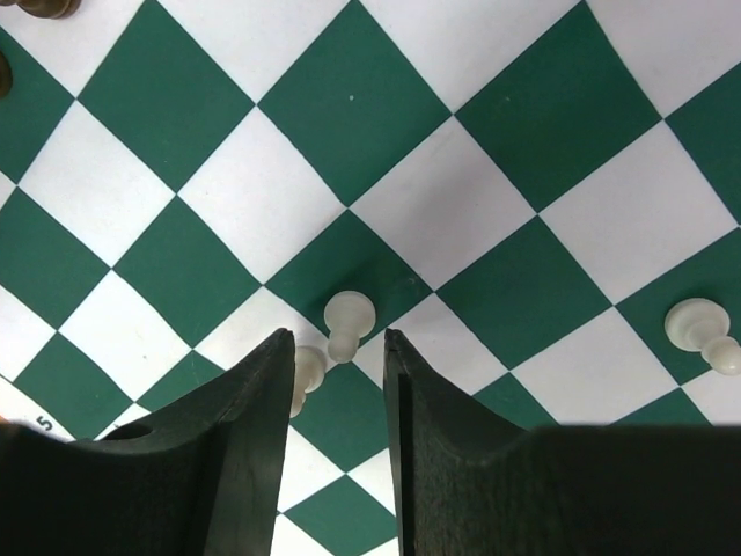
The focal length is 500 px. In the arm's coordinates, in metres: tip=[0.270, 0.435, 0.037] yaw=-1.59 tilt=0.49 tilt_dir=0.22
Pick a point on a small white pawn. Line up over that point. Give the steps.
Small white pawn: at (698, 319)
Spot straight below the gripper: (337, 340)
Gap right in the picture ≈ 0.101 m
Gap up in the picture ≈ 0.012 m
Picture right, in the arm's axes = (cos(yaw), sin(yaw)) = (cos(-1.59), sin(-1.59)) = (-0.019, -1.000)
Picture up, in the arm's axes = (-sin(yaw), cos(yaw)) = (1.000, -0.019)
Move = gap right × picture right + gap up × picture up = 0.101 × (-0.019, -1.000) + 0.012 × (1.000, -0.019) = (0.010, -0.101) m
New position = tip + move = (0.270, 0.435) + (0.010, -0.101) = (0.280, 0.334) m
Length of the move = √(0.010² + (-0.101)²) = 0.101 m
Lined up before the move (within 0.02 m)? 0.101 ≥ 0.02, so no
